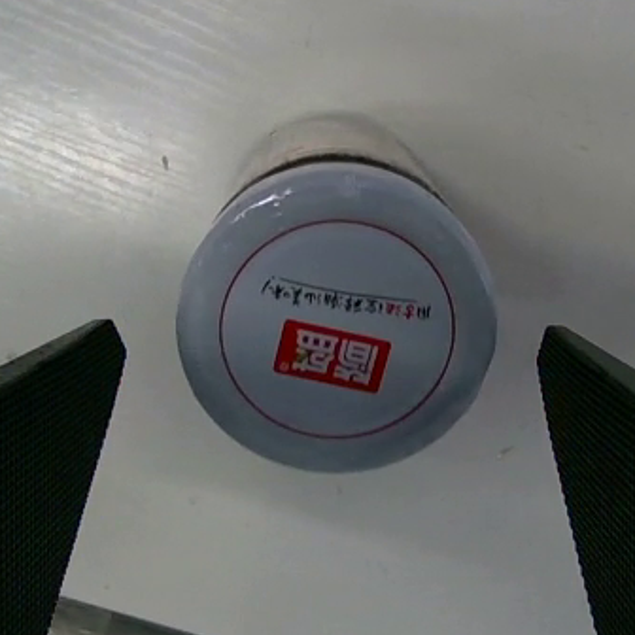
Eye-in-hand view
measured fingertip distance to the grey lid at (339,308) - 15 millimeters
